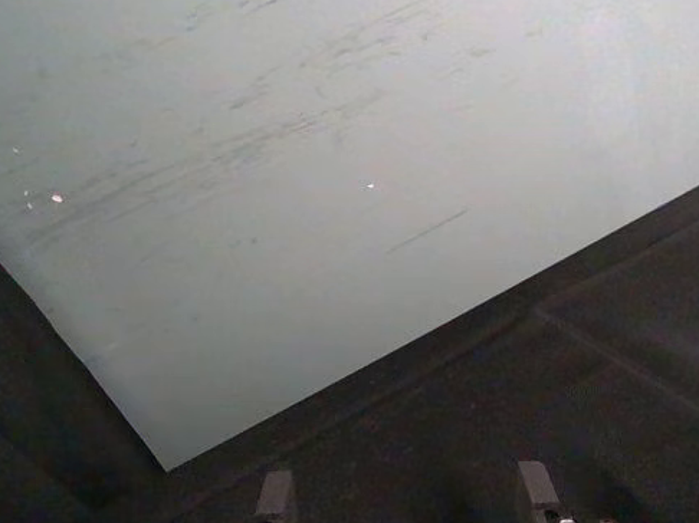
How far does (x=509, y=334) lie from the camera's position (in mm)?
401

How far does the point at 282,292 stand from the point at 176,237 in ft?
0.48

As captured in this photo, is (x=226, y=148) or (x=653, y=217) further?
(x=226, y=148)

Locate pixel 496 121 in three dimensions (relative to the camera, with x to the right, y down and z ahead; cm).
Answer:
(19.6, -18.6, 74.1)

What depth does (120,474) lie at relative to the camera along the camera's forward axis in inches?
26.75

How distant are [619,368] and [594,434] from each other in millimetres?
54

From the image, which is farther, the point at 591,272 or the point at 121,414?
the point at 121,414

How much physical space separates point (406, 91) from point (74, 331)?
0.49 metres

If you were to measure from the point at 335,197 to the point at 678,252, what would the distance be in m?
0.41

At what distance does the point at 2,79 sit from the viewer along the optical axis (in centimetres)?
58.7

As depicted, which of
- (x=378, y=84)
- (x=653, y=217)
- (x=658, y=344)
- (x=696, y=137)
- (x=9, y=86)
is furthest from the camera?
(x=696, y=137)

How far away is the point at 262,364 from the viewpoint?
756mm

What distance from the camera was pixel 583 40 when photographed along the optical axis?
2.431 feet

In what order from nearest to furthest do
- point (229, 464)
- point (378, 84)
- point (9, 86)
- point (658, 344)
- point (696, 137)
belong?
point (658, 344)
point (229, 464)
point (9, 86)
point (378, 84)
point (696, 137)

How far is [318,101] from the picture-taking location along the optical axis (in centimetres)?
67.4

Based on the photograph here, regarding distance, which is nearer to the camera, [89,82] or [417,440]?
[417,440]

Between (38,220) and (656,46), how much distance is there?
829 millimetres

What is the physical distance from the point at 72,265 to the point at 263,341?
0.795 feet

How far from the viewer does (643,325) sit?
35.9 cm

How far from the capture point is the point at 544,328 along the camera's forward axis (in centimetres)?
39.3

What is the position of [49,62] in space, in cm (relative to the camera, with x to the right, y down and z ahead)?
(-30.5, -20.3, 59.3)

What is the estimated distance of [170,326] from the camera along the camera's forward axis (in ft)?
2.33

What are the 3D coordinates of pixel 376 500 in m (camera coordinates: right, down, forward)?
(0.015, 0.137, 0.324)
